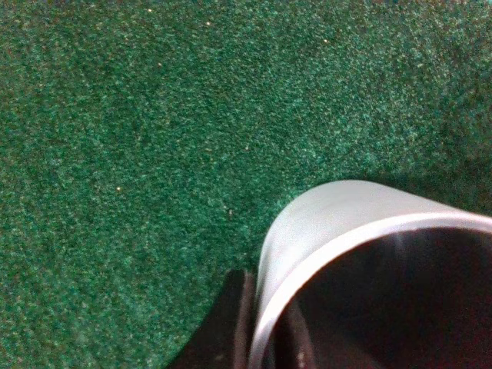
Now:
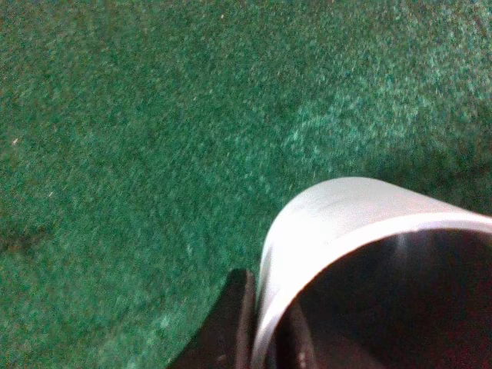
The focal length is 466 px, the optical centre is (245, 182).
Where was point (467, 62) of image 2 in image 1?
out of view
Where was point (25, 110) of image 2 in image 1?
out of view
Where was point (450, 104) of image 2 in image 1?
out of view
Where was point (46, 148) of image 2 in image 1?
out of view
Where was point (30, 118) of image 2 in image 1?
out of view
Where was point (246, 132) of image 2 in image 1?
[200, 239]
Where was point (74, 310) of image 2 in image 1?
out of view
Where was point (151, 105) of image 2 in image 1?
[50, 202]
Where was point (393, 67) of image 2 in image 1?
[418, 139]
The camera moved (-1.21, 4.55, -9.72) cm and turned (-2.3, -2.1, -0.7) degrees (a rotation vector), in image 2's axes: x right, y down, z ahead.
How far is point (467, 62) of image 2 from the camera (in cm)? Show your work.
Same point in image 1: out of view, so can't triangulate
Depth ≈ 28.8 cm
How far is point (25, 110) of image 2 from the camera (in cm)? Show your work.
Same point in image 1: out of view, so can't triangulate
Depth ≈ 27.9 cm
